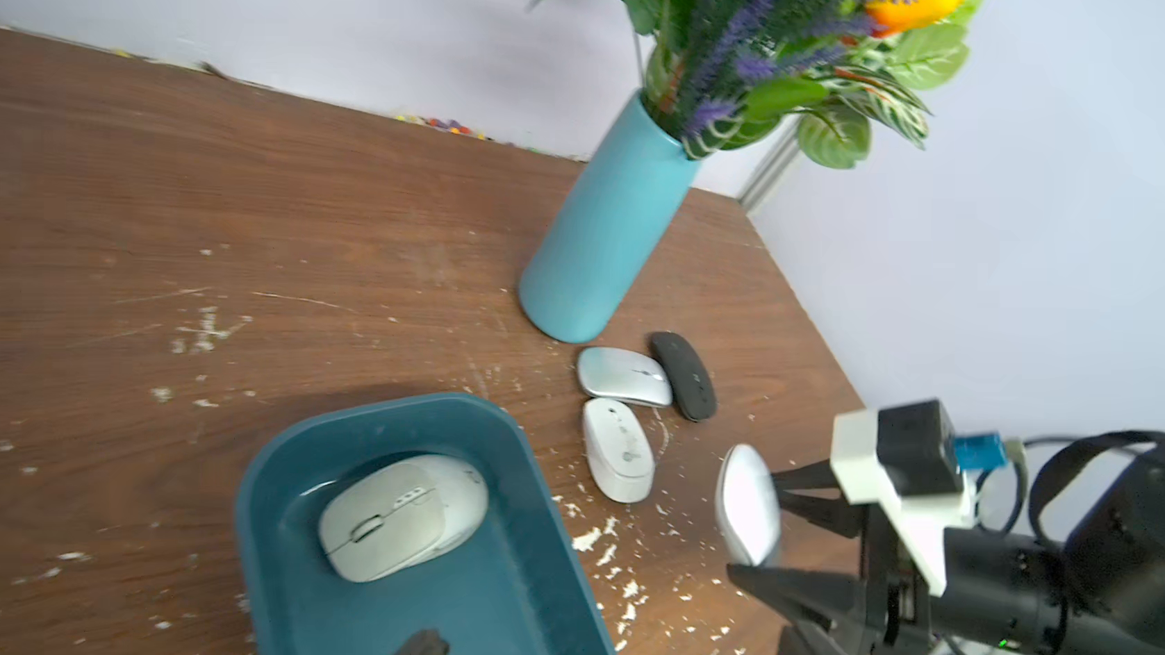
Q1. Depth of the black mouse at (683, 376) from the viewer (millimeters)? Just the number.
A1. 514

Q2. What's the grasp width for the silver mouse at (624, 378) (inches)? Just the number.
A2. 2.1

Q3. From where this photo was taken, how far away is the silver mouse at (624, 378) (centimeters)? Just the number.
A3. 47.1

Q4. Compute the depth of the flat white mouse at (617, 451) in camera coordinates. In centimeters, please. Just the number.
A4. 40.9

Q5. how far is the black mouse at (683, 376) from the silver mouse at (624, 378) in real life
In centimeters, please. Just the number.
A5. 7.9

